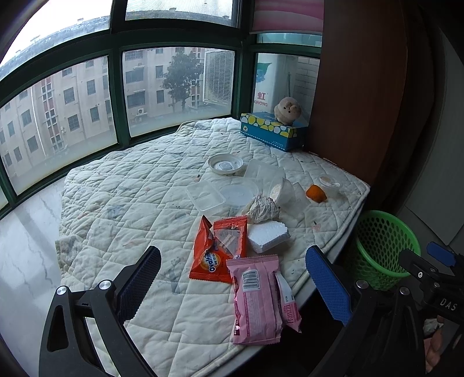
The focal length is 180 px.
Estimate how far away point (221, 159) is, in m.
0.506
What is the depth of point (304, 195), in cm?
40.2
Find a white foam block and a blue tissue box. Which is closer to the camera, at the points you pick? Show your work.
White foam block: pixel (266, 235), depth: about 26.9 cm
Blue tissue box: pixel (263, 127), depth: about 59.6 cm
Depths: 26.9 < 59.6
Answer: white foam block
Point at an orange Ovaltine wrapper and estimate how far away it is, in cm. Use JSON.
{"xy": [211, 250], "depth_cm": 26.3}
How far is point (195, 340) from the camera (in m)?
0.168
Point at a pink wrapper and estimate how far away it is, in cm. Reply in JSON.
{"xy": [258, 321], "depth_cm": 17.3}
